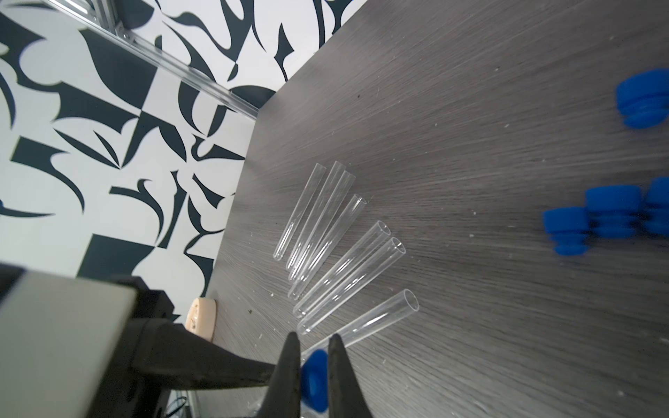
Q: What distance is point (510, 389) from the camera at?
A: 12.0 cm.
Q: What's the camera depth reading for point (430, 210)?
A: 18.3 cm.
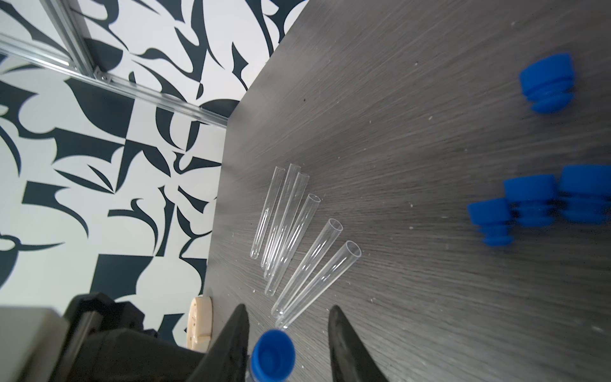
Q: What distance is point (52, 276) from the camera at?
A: 53.1 cm.
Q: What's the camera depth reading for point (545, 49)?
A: 10.6 cm.
